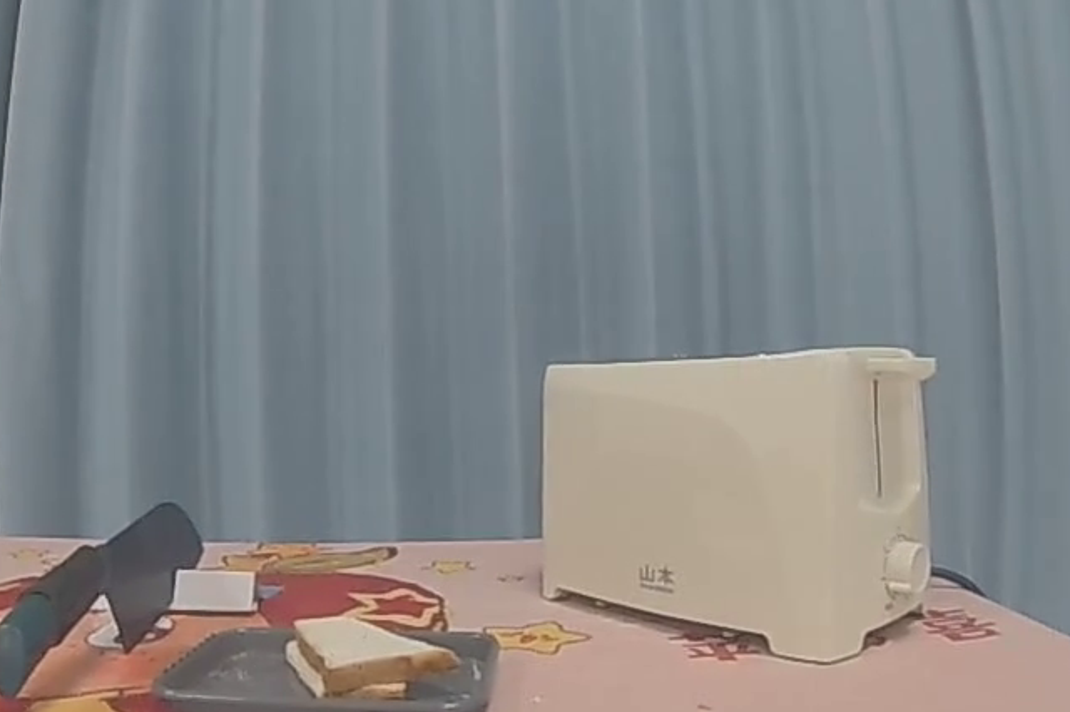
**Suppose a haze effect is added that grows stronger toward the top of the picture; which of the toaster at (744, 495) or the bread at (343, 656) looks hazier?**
the toaster

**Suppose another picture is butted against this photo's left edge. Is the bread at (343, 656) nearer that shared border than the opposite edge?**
yes

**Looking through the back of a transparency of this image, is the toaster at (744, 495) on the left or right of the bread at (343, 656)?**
left

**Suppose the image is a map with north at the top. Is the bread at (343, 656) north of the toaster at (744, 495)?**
no

